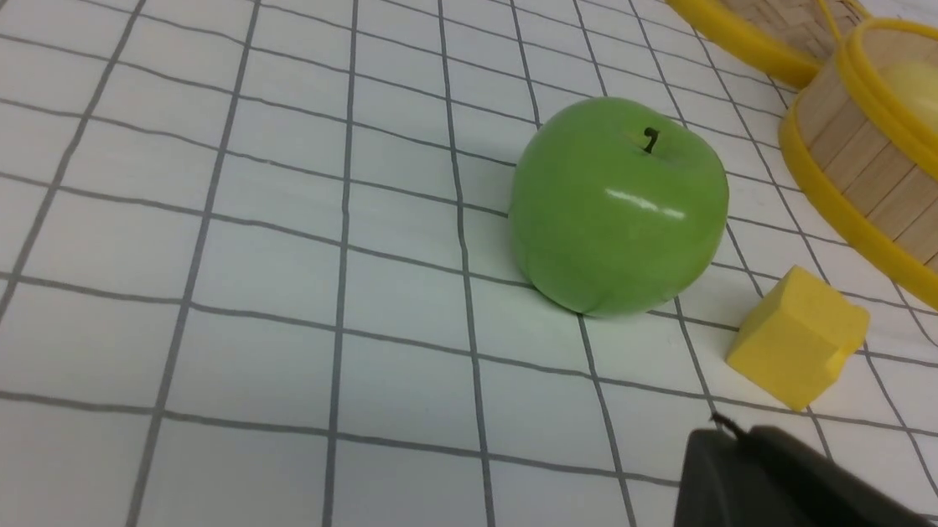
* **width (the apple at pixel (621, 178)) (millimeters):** 75
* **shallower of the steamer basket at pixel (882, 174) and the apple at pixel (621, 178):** apple
